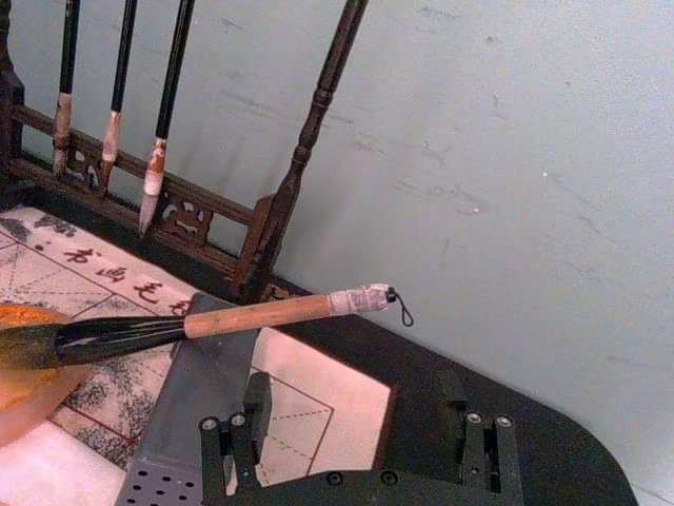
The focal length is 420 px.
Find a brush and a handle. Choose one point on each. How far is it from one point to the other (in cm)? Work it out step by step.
Brush: pixel (53, 345), depth ≈ 23.0 cm
Handle: pixel (361, 299), depth ≈ 22.0 cm
Offset in the image plane ≈ 17.4 cm
Depth offset = 23.0 - 22.0 = 1.0 cm
Straight-line distance = √(offset in the image plane² + depth offset²) = √(17.4² + 1.0²) = 17.4 cm
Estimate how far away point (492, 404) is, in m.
0.394
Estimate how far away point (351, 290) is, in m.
0.227
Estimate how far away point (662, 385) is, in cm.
39.4
